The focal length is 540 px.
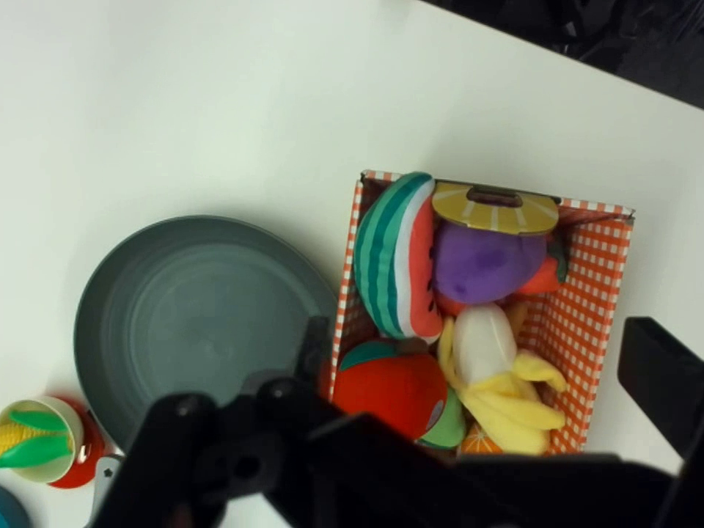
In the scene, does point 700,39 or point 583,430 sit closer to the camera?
point 583,430

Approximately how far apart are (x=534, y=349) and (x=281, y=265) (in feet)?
0.74

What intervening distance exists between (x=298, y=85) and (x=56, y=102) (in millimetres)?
220

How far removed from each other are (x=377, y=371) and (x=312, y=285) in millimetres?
128

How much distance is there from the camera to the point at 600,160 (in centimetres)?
42.4

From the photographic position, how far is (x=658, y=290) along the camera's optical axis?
1.423 feet

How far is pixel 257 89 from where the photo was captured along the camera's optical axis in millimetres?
456

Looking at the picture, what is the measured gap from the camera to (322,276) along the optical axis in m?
0.44

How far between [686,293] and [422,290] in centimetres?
24.1

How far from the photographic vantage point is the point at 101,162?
489mm

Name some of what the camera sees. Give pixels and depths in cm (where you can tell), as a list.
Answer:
- orange plush (479, 441): 42.8 cm
- gingham-lined box (591, 285): 36.6 cm
- green plush (449, 427)
- peeled banana plush (507, 399): 37.2 cm
- round grey plate (192, 315): 49.5 cm

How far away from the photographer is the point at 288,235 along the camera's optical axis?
0.47 m

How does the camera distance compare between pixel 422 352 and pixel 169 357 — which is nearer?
pixel 422 352

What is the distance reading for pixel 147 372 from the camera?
0.51 meters

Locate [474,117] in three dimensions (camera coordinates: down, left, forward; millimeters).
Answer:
(-119, -100, 433)

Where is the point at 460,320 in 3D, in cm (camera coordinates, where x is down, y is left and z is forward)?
(4.1, -8.0, 39.3)

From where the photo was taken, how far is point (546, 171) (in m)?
0.43

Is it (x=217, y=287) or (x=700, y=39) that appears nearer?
(x=217, y=287)
